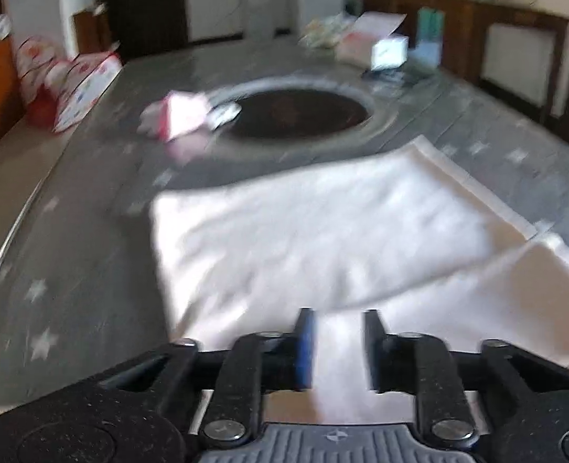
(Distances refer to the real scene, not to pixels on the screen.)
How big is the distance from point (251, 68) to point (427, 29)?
3807 mm

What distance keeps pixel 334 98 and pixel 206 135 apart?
0.21 metres

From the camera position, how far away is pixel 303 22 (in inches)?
145.42

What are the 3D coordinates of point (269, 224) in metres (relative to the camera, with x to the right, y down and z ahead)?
(-0.012, -0.006, 0.318)

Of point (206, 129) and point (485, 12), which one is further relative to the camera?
point (485, 12)

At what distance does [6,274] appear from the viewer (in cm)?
30.2

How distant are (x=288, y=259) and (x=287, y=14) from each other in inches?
172.19

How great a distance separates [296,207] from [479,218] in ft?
0.52

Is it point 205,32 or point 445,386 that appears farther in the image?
point 205,32

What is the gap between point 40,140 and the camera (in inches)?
97.12

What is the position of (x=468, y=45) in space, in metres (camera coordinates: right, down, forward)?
(0.838, -0.879, 1.535)

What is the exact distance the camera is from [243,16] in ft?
12.87

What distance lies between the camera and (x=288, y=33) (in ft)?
12.92

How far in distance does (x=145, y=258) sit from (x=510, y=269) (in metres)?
0.29

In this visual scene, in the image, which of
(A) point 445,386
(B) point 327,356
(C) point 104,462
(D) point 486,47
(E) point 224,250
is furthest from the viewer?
(D) point 486,47

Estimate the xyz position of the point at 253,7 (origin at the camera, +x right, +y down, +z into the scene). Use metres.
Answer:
(-0.425, -2.484, 3.841)

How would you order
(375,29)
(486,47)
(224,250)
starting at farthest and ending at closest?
(486,47) → (375,29) → (224,250)

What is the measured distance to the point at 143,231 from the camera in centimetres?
33.6

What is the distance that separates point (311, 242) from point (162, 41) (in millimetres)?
4511

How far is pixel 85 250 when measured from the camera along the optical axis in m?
0.32

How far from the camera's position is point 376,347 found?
3.95 inches

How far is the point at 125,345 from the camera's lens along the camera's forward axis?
238 mm

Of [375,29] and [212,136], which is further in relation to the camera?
[375,29]
